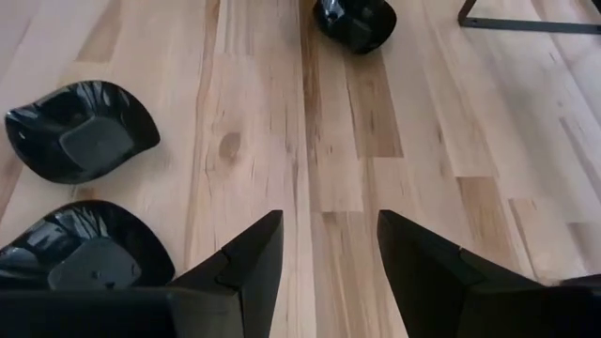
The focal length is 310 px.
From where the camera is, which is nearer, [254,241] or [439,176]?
[254,241]

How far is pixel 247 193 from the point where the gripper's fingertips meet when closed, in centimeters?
14.6

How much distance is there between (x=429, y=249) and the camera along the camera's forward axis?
7.3 centimetres

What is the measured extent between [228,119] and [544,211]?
29.0 centimetres

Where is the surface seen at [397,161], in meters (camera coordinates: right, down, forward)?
(0.081, -0.006, 0.272)

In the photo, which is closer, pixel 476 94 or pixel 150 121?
pixel 150 121

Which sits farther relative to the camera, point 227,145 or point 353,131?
point 353,131

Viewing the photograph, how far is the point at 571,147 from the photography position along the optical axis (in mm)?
300

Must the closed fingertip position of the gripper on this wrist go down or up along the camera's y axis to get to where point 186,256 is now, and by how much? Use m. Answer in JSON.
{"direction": "down", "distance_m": 0.044}

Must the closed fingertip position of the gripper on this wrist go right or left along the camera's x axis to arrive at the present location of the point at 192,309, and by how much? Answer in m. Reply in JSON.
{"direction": "left", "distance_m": 0.025}

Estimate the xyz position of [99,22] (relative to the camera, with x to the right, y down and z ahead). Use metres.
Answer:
(-0.210, -0.149, 0.305)

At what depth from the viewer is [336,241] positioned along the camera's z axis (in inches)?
9.24

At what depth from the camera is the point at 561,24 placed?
385 millimetres

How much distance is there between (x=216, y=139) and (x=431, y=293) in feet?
0.74

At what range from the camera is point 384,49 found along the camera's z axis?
33.3 cm

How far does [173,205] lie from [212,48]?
0.547 feet

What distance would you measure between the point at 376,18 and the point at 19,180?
34.1 cm

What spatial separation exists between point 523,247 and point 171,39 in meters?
0.37

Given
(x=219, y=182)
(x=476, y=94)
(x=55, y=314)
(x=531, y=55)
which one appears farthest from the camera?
(x=531, y=55)

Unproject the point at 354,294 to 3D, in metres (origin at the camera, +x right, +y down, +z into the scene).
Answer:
(0.035, 0.090, 0.219)

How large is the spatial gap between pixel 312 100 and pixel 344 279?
0.16 metres

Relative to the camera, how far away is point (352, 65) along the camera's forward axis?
317 millimetres

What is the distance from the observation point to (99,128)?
0.25m

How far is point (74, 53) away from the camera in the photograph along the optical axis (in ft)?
0.94

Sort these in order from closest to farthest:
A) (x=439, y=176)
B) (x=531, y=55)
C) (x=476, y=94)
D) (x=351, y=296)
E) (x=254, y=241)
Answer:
(x=254, y=241) < (x=351, y=296) < (x=439, y=176) < (x=476, y=94) < (x=531, y=55)

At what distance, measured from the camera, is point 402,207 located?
25.3 cm

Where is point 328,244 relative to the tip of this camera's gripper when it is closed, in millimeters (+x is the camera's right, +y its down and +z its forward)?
(6, 39, 124)
